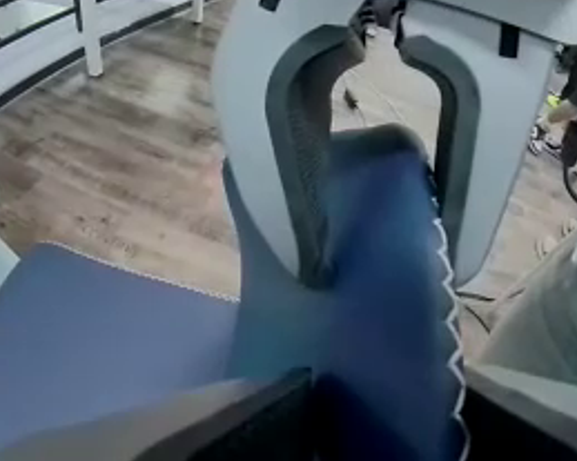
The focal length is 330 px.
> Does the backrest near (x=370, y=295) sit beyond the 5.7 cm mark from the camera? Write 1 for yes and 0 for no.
1
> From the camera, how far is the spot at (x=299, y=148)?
about 11.1 cm
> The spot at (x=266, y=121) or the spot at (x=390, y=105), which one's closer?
the spot at (x=266, y=121)
